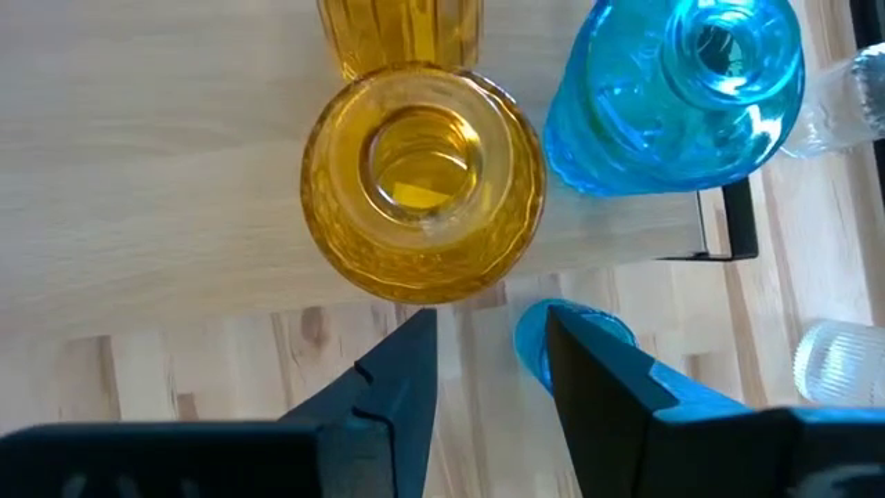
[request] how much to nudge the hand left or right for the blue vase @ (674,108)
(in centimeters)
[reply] Should be 5.1 centimeters to the right.
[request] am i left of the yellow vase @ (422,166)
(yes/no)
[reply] no
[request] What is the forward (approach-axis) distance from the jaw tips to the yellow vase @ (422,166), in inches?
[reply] Estimated 0.7 inches.
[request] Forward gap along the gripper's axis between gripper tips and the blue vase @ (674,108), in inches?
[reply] 1.3 inches in the pointing direction.
